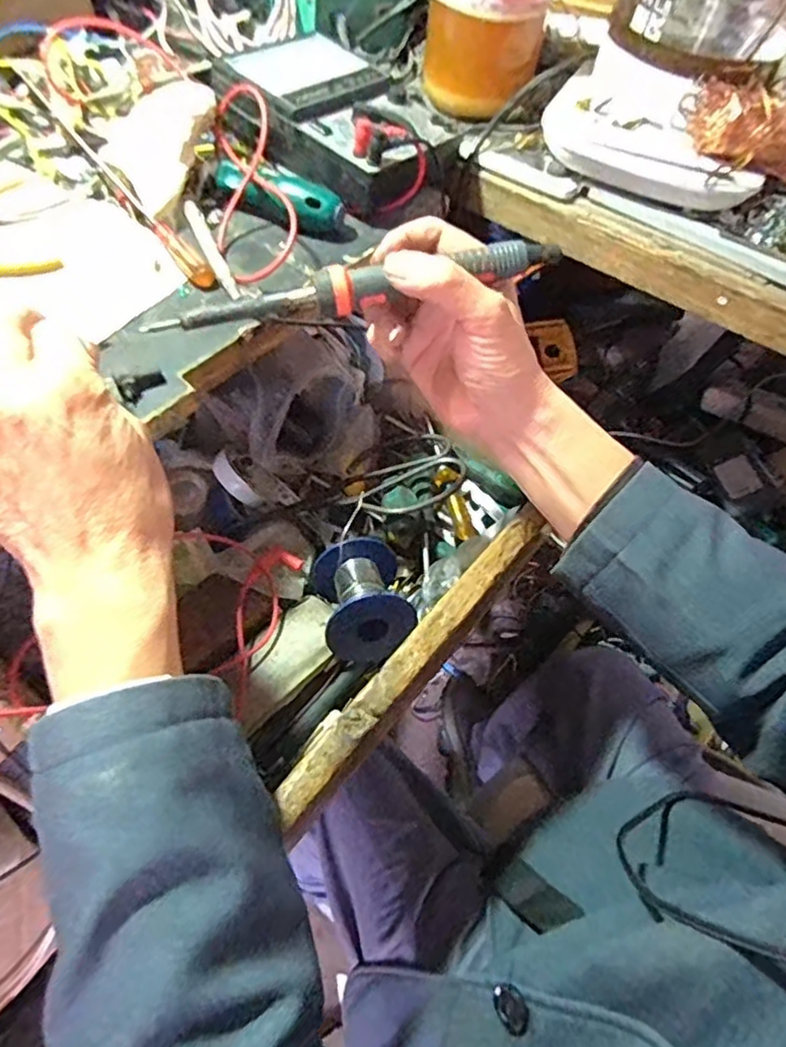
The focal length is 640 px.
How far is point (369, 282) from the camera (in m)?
0.340
